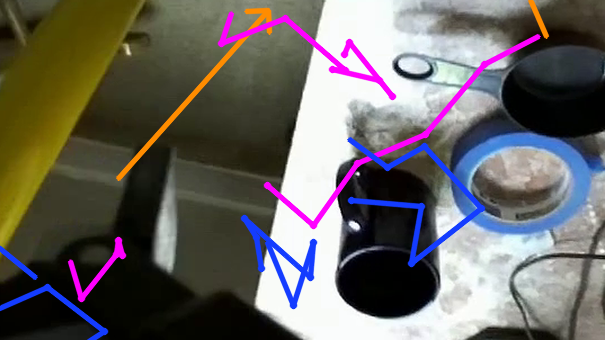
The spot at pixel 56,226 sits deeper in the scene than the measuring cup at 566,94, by 666 millimeters.
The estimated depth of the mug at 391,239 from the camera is 653 millimeters.
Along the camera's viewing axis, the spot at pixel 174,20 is 1278 millimeters out.
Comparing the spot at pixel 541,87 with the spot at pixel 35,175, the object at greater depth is the spot at pixel 541,87.
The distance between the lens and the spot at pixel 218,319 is 96 millimeters.
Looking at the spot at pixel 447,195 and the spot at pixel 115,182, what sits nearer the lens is the spot at pixel 447,195.
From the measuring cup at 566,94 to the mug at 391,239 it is 172 millimeters.
